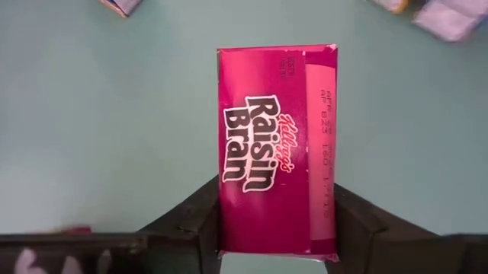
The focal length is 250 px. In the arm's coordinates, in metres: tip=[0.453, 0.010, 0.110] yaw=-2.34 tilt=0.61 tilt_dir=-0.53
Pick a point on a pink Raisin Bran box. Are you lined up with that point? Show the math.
Pink Raisin Bran box: at (276, 148)
Going straight down, the gripper lands at: (268, 182)
Error right in the picture ≈ 0.006 m
Error up in the picture ≈ 0.008 m
Picture right, in the arm's axes = (cos(yaw), sin(yaw)) = (cos(-2.34), sin(-2.34)) = (-0.696, -0.718)
Picture up, in the arm's axes = (-sin(yaw), cos(yaw)) = (0.718, -0.696)
Move = error right · picture right + error up · picture up = 0.006 · (-0.696, -0.718) + 0.008 · (0.718, -0.696) = (0.002, -0.010) m
New position = tip + move = (0.453, 0.010) + (0.002, -0.010) = (0.455, 0.000) m
Distance to move = √(0.002² + (-0.010)²) = 0.010 m
Lined up (within 0.02 m)? 0.010 < 0.02, so yes
